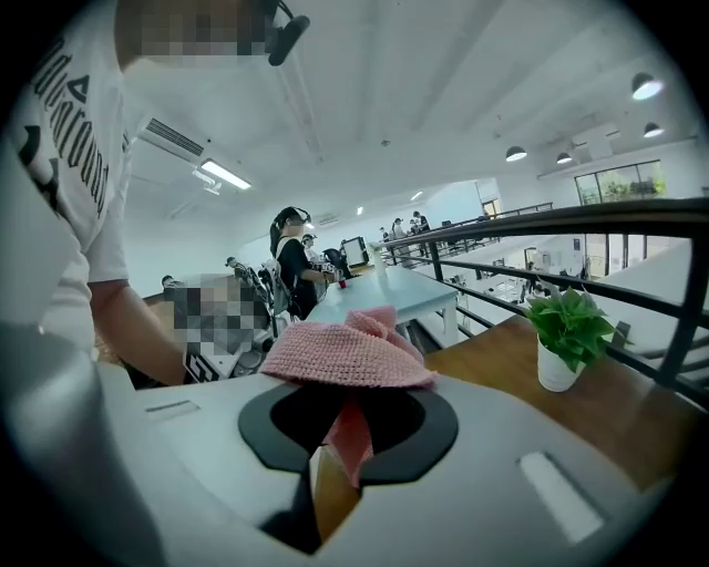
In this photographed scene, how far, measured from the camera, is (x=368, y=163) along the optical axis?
3731mm

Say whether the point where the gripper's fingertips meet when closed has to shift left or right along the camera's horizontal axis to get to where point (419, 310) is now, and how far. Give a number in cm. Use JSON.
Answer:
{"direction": "right", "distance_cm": 29.2}

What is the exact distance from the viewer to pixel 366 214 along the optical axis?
195.59 inches

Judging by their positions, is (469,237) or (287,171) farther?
(287,171)

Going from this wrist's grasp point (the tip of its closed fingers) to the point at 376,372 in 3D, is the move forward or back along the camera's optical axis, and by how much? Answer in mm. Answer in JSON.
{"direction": "back", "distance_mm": 29}

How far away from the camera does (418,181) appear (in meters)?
3.96

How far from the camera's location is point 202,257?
2912 mm

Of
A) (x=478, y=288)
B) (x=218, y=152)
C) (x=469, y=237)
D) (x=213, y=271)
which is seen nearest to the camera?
(x=469, y=237)

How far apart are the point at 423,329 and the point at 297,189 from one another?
163.52 inches

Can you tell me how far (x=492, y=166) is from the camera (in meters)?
3.76

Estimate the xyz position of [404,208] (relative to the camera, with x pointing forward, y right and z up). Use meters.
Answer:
(4.972, 1.558, 2.230)

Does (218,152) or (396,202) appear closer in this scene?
(218,152)

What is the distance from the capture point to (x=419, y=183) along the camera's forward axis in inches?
156.89

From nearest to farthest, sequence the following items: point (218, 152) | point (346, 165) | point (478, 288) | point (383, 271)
point (383, 271) → point (218, 152) → point (346, 165) → point (478, 288)

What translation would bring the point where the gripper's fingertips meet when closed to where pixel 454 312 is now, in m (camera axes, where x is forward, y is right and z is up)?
(0.622, 0.482, -0.109)

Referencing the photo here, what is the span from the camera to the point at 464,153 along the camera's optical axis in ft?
11.93

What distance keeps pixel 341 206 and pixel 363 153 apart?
1.48 metres

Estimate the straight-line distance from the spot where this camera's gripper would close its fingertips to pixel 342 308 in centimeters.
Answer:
85.5

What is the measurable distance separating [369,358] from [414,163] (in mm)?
5056

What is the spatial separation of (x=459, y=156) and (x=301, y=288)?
17.989 ft

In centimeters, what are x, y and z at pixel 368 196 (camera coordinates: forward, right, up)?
(405.2, 32.6, 212.4)

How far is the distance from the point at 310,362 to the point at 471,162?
6.09 metres

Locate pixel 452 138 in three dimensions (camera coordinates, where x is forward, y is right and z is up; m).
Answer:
(3.467, 2.698, 3.909)

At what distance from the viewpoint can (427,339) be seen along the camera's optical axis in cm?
149.6

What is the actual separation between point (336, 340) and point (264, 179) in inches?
189.65

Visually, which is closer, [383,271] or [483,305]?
[383,271]

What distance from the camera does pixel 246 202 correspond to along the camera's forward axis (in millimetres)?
3761
